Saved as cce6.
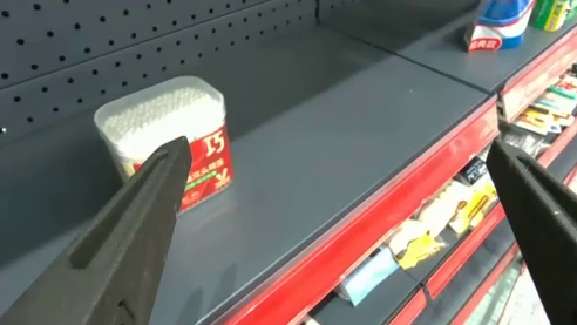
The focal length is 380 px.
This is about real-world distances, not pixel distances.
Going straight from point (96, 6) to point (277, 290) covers 14 inches.
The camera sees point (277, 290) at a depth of 11 inches.
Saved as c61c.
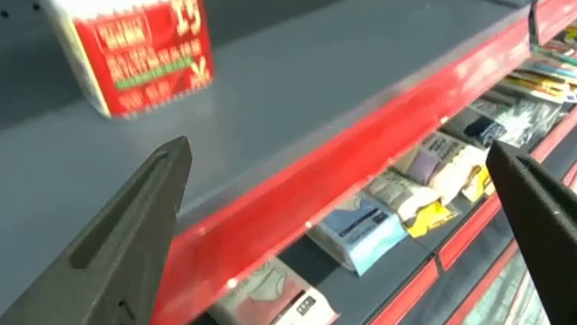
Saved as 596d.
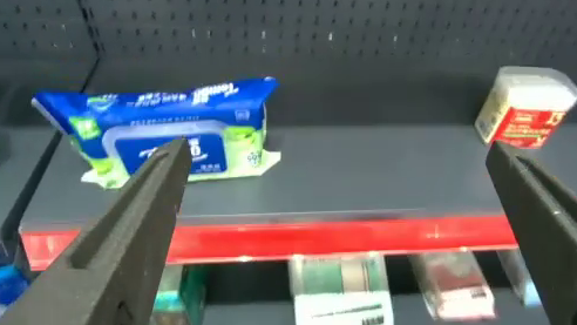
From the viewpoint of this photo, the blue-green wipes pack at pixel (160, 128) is 14 inches away.
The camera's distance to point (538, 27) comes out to 23 inches.
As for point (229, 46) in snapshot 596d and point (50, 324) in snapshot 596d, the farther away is point (229, 46) in snapshot 596d.
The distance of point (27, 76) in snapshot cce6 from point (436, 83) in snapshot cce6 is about 18 inches.
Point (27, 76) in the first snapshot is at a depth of 16 inches.
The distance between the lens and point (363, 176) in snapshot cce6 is 13 inches.
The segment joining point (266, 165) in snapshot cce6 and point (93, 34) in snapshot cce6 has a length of 10 inches.
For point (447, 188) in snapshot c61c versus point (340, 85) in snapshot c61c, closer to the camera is point (340, 85) in snapshot c61c.
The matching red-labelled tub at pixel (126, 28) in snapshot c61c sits 9 inches from the camera.
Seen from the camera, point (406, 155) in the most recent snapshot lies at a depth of 18 inches.
